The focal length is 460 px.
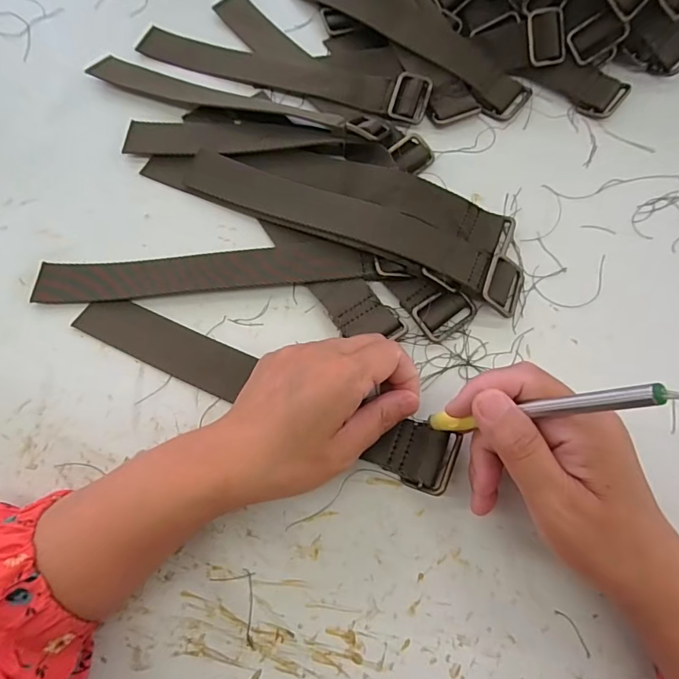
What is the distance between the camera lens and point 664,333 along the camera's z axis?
0.315m

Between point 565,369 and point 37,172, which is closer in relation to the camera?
point 565,369

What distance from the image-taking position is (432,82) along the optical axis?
38.0 cm

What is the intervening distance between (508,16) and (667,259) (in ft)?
0.811

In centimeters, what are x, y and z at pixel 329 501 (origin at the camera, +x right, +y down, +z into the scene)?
(-0.6, 10.0, 28.1)

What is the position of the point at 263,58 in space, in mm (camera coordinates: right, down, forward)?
(-69, -256, 416)

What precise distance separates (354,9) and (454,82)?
12.6 cm

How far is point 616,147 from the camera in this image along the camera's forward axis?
1.219 ft

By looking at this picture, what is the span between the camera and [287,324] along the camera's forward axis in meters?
0.326

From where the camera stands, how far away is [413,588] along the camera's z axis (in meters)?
0.262

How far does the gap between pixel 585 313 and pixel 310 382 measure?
21.0cm

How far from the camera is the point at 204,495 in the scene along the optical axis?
0.733 feet

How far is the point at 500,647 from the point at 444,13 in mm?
481

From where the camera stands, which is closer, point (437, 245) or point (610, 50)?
point (437, 245)

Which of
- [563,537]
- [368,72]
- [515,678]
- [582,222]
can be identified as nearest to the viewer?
[563,537]

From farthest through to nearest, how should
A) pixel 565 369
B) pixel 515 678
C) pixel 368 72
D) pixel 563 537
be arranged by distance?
pixel 368 72
pixel 565 369
pixel 515 678
pixel 563 537

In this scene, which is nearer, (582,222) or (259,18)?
(582,222)

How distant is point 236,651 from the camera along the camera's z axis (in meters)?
0.250

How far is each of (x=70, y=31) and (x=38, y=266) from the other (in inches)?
10.34

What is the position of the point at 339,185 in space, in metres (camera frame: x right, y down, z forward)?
(0.000, -0.118, 0.351)

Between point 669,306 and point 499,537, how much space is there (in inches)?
8.04

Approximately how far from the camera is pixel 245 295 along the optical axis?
0.335m

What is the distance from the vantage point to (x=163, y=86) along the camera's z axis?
40.3cm
